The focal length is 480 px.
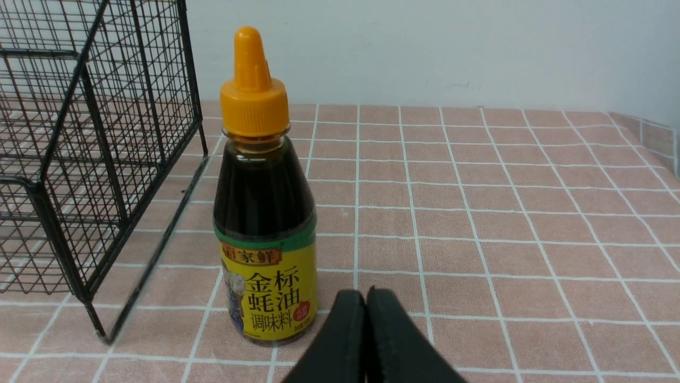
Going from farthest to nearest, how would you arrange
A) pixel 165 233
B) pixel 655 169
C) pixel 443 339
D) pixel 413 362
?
1. pixel 655 169
2. pixel 165 233
3. pixel 443 339
4. pixel 413 362

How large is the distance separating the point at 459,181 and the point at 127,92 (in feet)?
1.326

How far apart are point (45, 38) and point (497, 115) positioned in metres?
0.537

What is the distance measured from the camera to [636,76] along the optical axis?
60.4cm

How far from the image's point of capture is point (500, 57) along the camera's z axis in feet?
1.937

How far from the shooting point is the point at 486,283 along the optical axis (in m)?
0.359

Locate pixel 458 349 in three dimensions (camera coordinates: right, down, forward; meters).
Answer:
(0.069, 0.095, 0.309)

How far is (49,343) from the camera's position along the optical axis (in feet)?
0.984

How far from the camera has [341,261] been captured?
374 mm

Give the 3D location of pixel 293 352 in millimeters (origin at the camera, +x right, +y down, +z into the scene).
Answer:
(-35, 95, 300)

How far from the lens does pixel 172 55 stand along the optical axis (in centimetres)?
54.4

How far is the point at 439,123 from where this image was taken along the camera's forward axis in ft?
1.912

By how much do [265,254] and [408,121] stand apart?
1.213 ft

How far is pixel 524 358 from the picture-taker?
0.304 m

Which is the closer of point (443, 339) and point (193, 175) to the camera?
point (443, 339)

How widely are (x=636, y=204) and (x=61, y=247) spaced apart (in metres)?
0.465

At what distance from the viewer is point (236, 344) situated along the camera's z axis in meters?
0.305

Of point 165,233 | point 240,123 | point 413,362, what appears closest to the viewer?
point 413,362

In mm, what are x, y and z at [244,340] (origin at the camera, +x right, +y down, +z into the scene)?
(-68, 89, 308)

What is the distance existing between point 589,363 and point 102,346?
0.993ft

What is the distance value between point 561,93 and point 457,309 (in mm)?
403

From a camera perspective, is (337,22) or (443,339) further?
(337,22)

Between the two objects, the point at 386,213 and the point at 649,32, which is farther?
the point at 649,32
